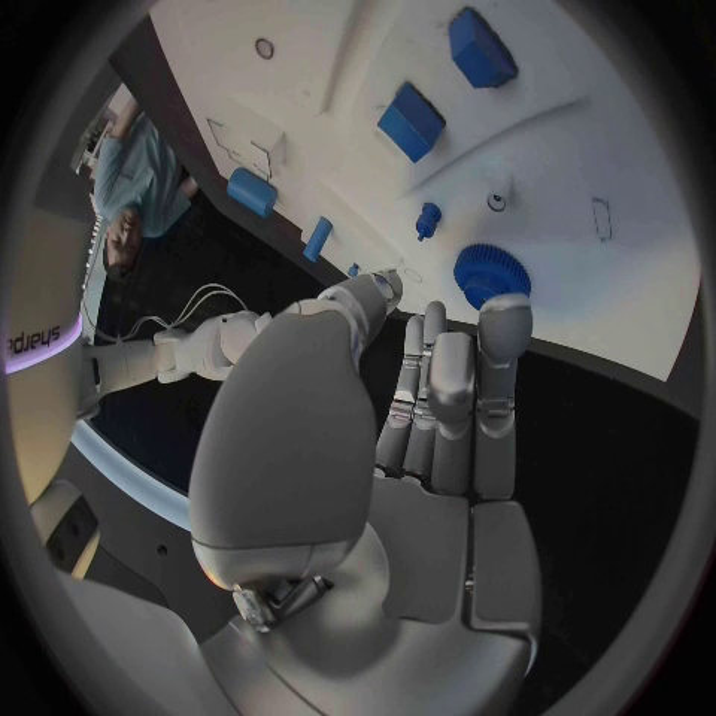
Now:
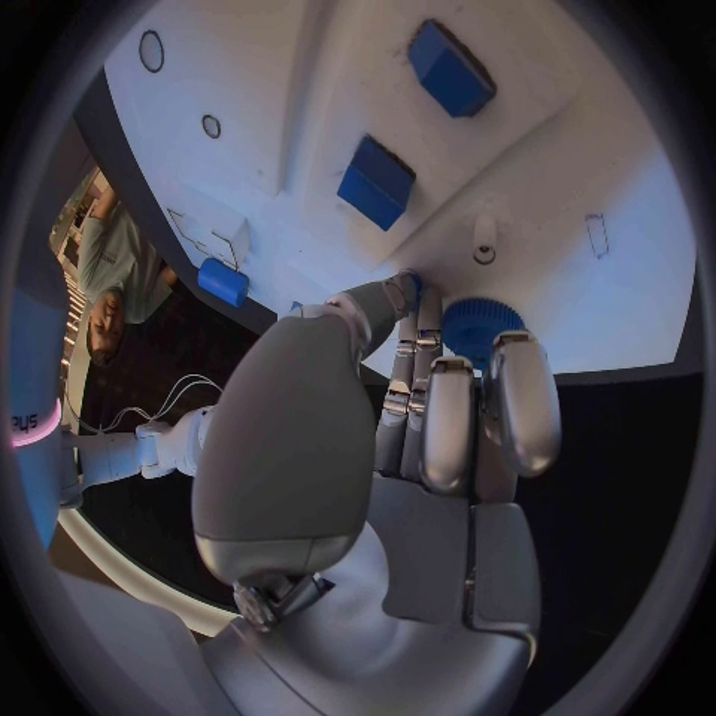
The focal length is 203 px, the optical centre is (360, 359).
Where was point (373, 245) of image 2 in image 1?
[402, 174]
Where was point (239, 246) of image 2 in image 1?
[274, 158]
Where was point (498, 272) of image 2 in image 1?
[508, 223]
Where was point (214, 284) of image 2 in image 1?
[243, 193]
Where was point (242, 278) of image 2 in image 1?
[271, 190]
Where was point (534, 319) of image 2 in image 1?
[538, 279]
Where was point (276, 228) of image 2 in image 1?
[313, 145]
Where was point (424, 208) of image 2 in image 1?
[449, 151]
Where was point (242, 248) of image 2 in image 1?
[276, 160]
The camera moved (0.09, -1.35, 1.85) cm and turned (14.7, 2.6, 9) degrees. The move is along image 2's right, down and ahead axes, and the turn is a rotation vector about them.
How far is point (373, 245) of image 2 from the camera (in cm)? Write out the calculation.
Match in image 1: (402, 174)
Lens distortion: too large to triangulate
Depth by eye ≈ 10.2 cm
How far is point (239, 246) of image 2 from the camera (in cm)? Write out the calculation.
Match in image 1: (274, 158)
Lens distortion: too large to triangulate
Depth by eye ≈ 13.2 cm
